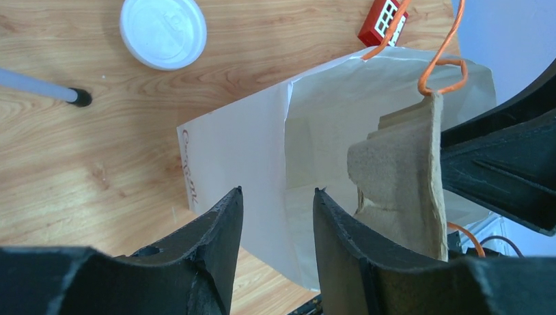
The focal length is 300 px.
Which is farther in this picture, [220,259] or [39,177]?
[39,177]

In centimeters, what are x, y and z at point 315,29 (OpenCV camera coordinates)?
(6.2, -21.4, 49.1)

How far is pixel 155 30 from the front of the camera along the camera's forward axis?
13.35 inches

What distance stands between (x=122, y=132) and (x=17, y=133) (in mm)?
97

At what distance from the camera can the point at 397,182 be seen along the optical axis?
0.448 feet

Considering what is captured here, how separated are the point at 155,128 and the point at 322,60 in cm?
29.0

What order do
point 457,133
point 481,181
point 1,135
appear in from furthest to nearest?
point 1,135
point 457,133
point 481,181

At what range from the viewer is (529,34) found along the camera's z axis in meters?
0.621

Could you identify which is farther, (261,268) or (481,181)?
(261,268)

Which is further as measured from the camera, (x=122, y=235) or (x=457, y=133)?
(x=122, y=235)

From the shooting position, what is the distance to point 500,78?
68.5 cm

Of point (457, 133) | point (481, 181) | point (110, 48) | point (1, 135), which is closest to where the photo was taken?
point (481, 181)

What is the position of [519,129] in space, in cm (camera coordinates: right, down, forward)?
(13.6, -1.6, 16.3)

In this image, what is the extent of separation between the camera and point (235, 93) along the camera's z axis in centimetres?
42.2

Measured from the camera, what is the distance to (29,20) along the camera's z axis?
312 mm

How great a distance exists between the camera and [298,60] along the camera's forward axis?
0.474 m

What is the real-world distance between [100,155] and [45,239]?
0.341 ft

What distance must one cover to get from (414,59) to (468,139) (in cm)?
7.0

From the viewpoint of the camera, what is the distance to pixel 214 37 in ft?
1.339

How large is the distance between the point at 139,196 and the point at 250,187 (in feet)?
0.719

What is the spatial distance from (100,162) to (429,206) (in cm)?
34.7

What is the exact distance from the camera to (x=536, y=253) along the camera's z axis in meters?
0.727

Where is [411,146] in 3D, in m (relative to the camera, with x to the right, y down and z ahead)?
(0.059, -0.005, 0.130)
